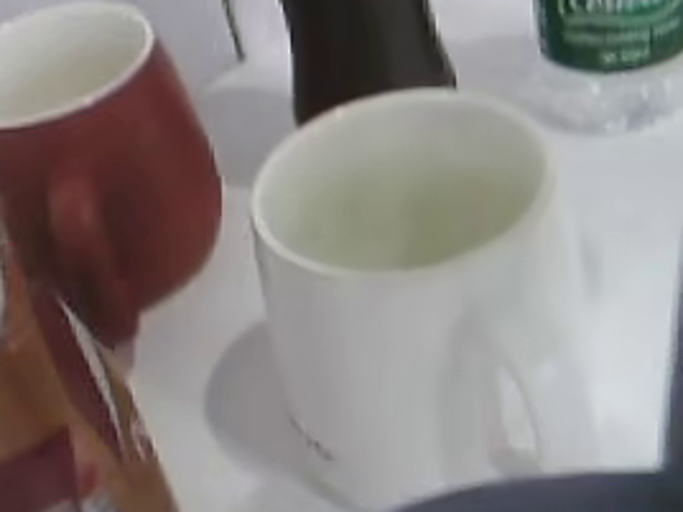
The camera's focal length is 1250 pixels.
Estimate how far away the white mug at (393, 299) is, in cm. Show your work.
Actual size ≈ 8.1 cm
Endpoints: (271, 326), (578, 260)
Size in pixels = √((578 - 271)² + (326 - 260)²) = 314 px
Depth = focal length × actual size / size in pixels = 1250 × 8.1 / 314 = 32.2 cm
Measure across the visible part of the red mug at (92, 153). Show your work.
Actual size ≈ 11.3 cm
Endpoints: (23, 16), (165, 296)
Size in pixels = √((165 - 23)² + (296 - 16)²) = 314 px
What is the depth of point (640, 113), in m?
0.46
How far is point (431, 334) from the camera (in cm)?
30.3
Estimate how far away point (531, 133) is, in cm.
33.2
